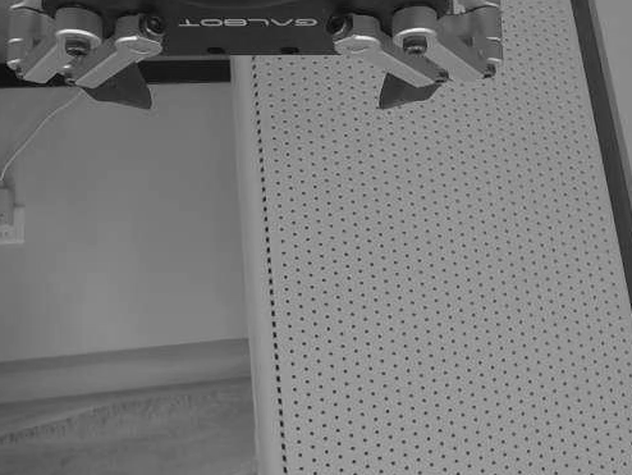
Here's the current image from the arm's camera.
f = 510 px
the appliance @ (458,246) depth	71.6 centimetres
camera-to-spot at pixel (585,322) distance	73.4 centimetres
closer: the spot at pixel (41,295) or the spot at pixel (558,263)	the spot at pixel (558,263)
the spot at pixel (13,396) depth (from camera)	104.5 centimetres
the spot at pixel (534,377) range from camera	70.7 centimetres
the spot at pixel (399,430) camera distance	66.2 centimetres
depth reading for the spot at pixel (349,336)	66.9 centimetres
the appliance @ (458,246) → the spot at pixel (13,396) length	95.8 centimetres
